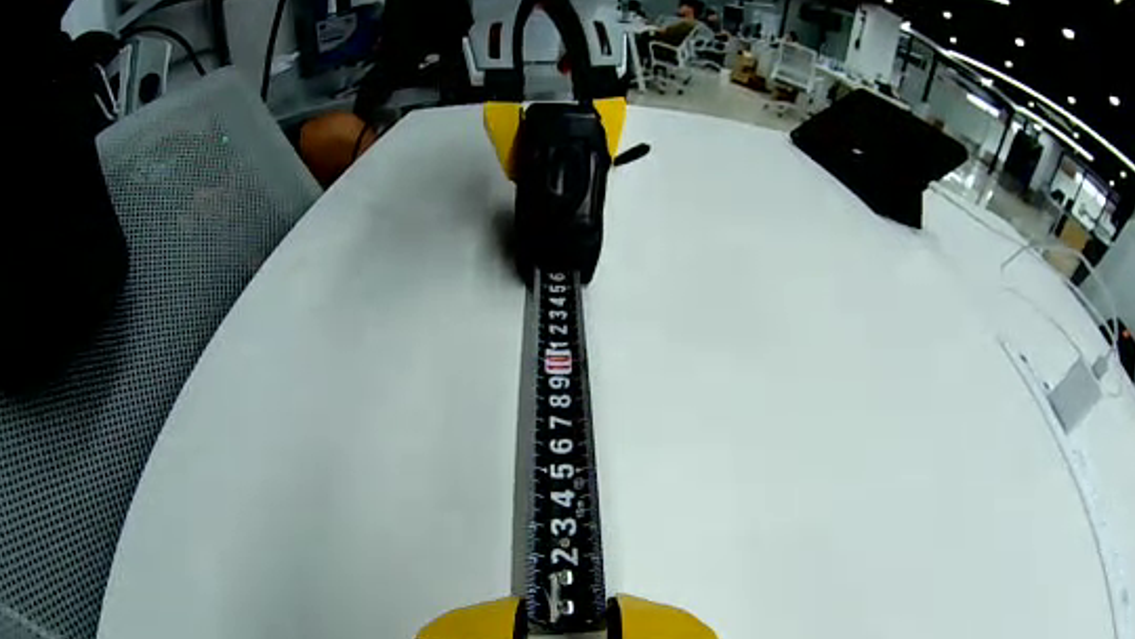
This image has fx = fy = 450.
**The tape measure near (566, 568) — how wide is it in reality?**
about 2.4 centimeters

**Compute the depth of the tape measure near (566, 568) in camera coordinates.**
about 12.5 centimeters

